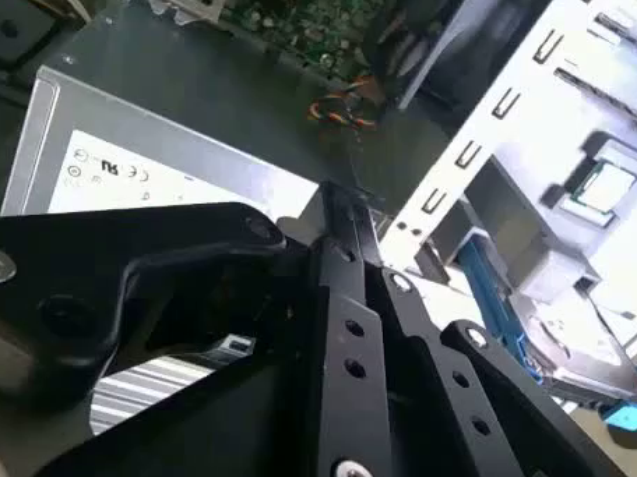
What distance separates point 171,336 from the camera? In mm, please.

101 mm

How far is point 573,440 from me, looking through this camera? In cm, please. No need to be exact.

9 cm

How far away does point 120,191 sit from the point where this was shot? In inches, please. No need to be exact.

9 in

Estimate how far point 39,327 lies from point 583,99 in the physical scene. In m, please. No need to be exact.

0.38 m

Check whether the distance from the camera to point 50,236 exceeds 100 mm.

no

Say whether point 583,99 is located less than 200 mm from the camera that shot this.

no

